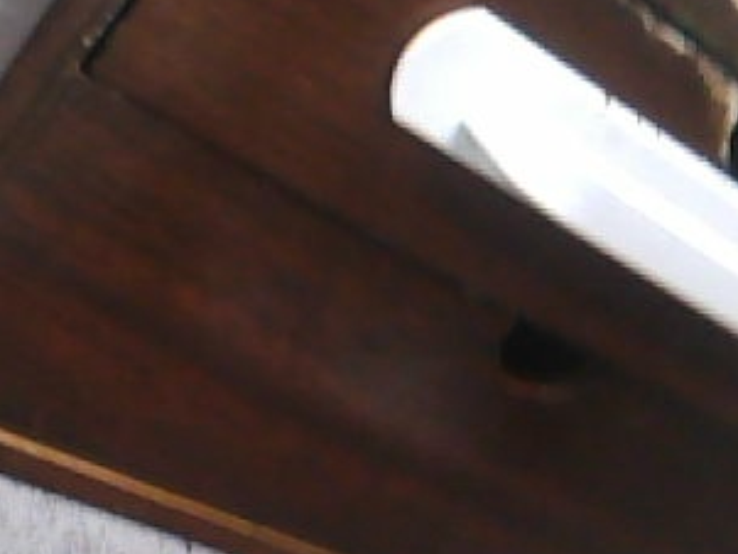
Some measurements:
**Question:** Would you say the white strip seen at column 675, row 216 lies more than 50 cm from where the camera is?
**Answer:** nope

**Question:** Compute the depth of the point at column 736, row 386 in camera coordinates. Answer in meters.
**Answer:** about 0.365 m

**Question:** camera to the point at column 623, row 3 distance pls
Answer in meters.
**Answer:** about 0.284 m

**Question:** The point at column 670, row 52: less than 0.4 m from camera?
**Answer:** yep

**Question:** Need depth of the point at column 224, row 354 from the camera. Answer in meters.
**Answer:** about 0.321 m

